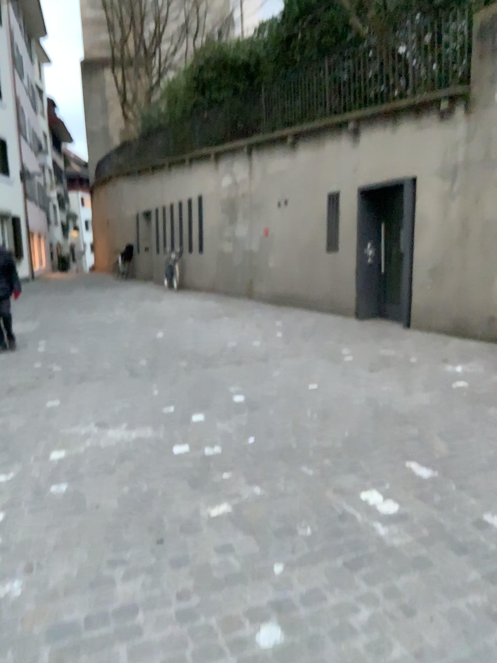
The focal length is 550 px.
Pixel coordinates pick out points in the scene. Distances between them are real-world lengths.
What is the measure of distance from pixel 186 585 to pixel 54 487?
1.35 metres

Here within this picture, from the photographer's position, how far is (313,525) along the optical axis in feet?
8.13

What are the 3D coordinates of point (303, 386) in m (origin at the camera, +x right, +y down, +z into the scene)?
(0.48, 0.53, 4.76)

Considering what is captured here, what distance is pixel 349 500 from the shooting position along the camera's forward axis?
270 centimetres

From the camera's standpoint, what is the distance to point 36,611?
2010 mm

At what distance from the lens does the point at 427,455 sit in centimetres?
317

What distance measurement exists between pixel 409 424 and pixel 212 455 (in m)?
1.34

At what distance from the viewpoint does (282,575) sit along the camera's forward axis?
83.3 inches

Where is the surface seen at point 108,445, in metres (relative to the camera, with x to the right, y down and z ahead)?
(-0.93, 0.81, 3.71)

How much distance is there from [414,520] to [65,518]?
167 centimetres

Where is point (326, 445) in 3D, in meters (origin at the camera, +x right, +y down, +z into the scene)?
(0.49, 0.76, 3.46)

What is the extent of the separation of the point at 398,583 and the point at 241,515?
33.2 inches

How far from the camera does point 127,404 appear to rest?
4.64 metres

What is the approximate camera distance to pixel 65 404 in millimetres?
4766

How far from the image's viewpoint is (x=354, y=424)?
380cm

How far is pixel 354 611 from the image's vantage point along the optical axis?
1886 millimetres

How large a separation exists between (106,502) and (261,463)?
2.96ft
